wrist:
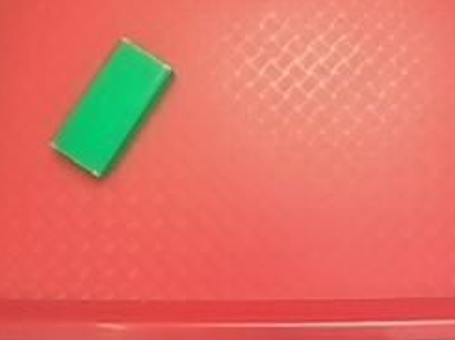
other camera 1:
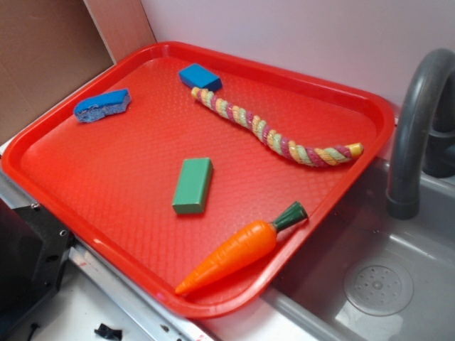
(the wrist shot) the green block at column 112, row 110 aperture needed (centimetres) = 3.0
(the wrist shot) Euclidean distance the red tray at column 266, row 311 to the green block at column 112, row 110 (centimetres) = 11.7
